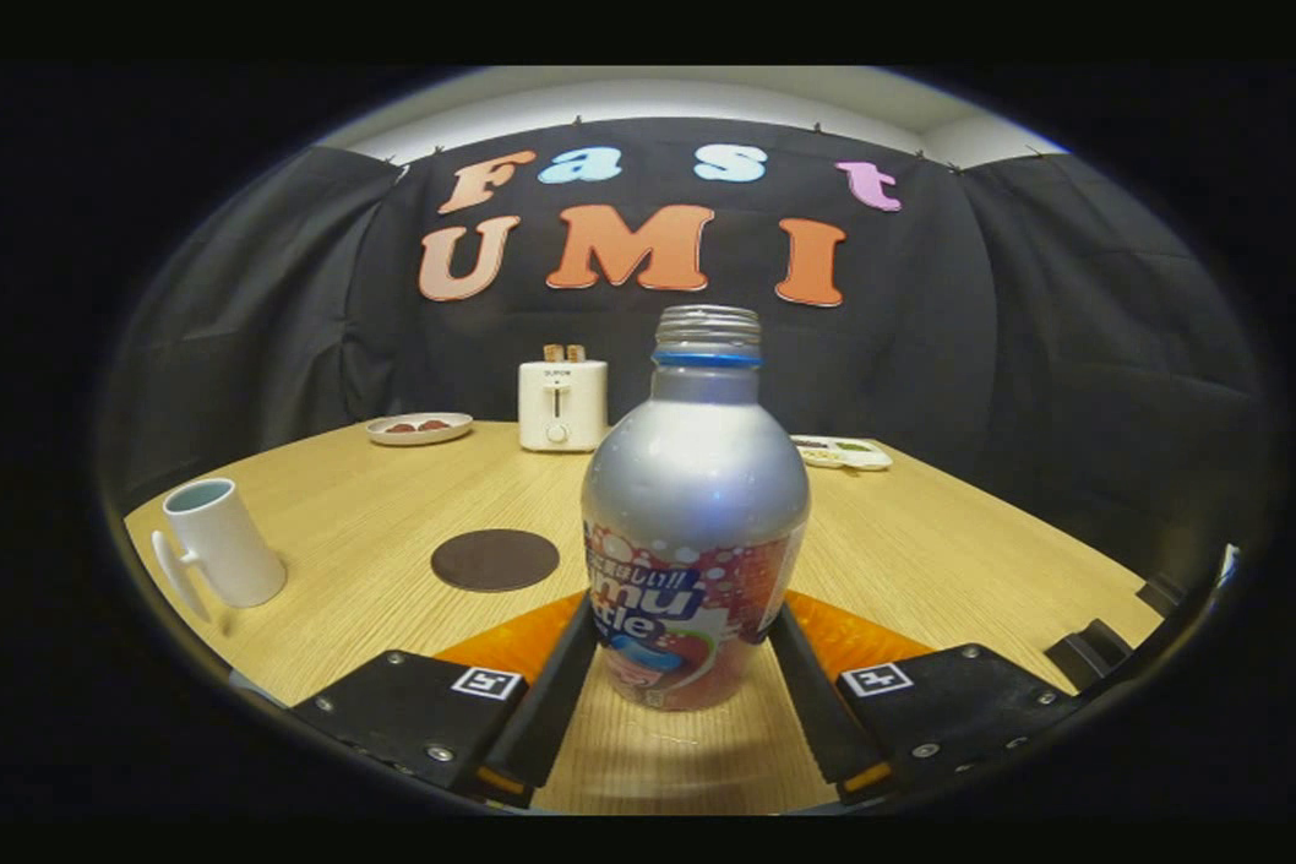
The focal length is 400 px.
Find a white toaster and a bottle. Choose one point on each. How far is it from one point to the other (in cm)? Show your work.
White toaster: at (562, 403), depth: about 61.9 cm
Bottle: at (695, 515), depth: about 9.3 cm
Difference across the image: about 20.7 cm
Depth difference = 61.9 - 9.3 = 52.6 cm
Distance = sqrt(difference across the image^2 + depth difference^2) = sqrt(20.7^2 + 52.6^2) = 56.5 cm
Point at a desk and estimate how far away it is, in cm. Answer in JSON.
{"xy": [954, 552], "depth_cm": 29.6}
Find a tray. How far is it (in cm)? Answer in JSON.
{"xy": [844, 454], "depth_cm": 64.6}
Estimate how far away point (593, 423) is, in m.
0.647
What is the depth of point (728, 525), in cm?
9.3
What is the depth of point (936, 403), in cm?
83.3
